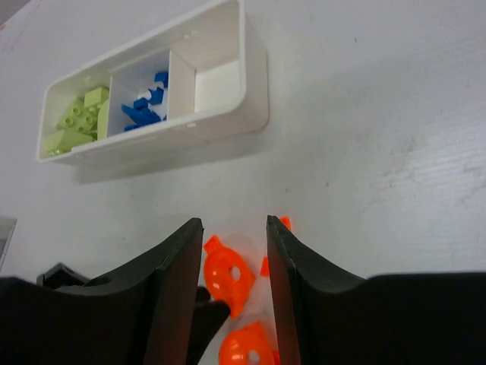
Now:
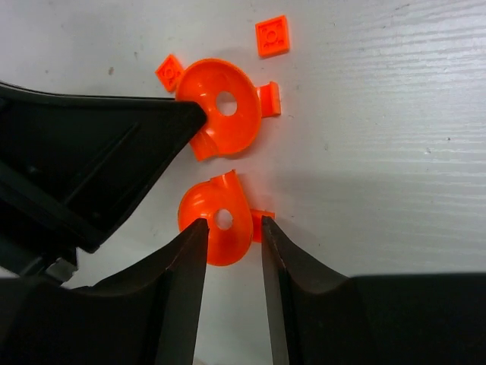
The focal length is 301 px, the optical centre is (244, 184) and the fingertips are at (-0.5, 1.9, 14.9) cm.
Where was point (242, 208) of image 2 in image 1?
[266, 349]
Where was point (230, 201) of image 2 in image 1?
[257, 344]
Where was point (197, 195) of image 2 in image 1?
[232, 340]
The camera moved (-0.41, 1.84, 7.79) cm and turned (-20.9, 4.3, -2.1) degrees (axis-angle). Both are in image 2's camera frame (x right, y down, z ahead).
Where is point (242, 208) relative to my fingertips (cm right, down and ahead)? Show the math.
Same point in image 1: (266, 349)
Lens distortion: small, but the point shifts too little to triangulate reliably
Estimated depth ≈ 16.0 cm
Right of the camera = (x - centre x) * depth / focal length = (242 - 244) * 16.0 / 301 = -0.1 cm
Down from the camera = (y - centre y) * depth / focal length = (208 - 184) * 16.0 / 301 = 1.3 cm
From the fingertips = (right, down, depth) - fingertips = (-0.1, 1.3, 16.0) - (-0.5, 1.9, 14.9) = (0.4, -0.6, 1.1) cm
Would the fingertips close on that exact spot? maybe
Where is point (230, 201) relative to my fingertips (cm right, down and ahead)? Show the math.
Same point in image 1: (257, 344)
Lens distortion: small, but the point shifts too little to triangulate reliably
Estimated depth ≈ 16.1 cm
Right of the camera = (x - centre x) * depth / focal length = (230 - 244) * 16.1 / 301 = -0.7 cm
Down from the camera = (y - centre y) * depth / focal length = (201 - 184) * 16.1 / 301 = 0.9 cm
From the fingertips = (right, down, depth) - fingertips = (-0.7, 0.9, 16.1) - (-0.5, 1.9, 14.9) = (-0.2, -1.0, 1.2) cm
Would the fingertips close on that exact spot? no
